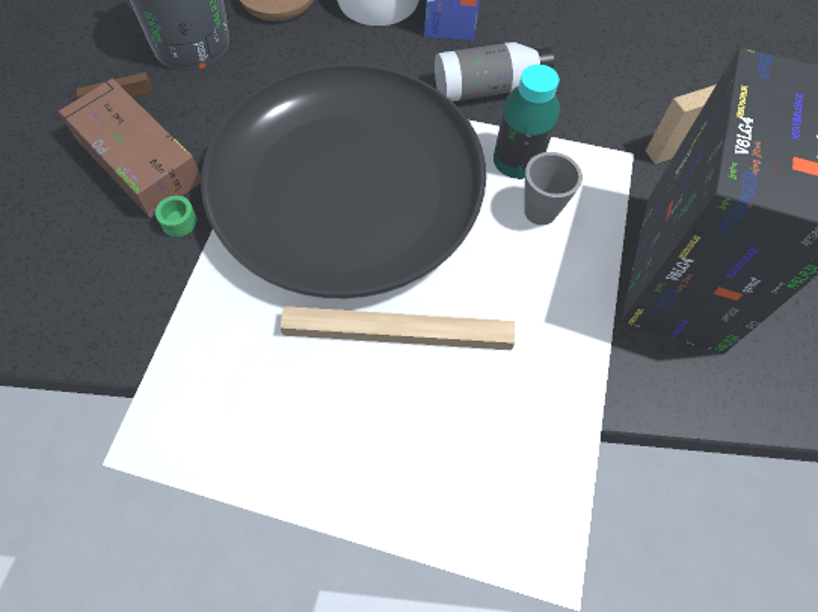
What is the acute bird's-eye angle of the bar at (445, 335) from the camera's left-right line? approximately 3 degrees
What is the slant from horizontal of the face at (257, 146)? approximately 20 degrees
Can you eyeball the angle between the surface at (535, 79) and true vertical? approximately 90 degrees
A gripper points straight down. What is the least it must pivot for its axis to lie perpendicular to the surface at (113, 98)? approximately 0 degrees
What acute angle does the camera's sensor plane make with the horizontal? approximately 25 degrees
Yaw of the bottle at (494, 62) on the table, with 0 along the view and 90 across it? approximately 74 degrees
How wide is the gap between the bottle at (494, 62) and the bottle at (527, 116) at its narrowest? approximately 2 in
